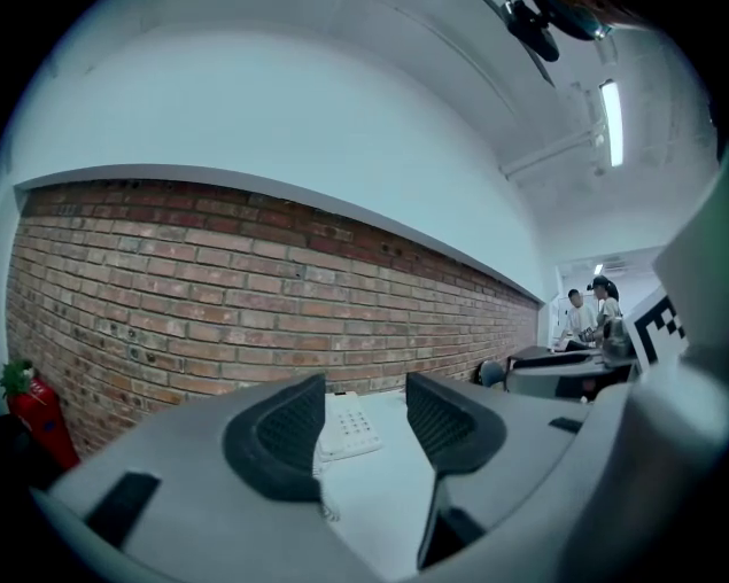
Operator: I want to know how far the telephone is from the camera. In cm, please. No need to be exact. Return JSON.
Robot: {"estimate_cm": 37}
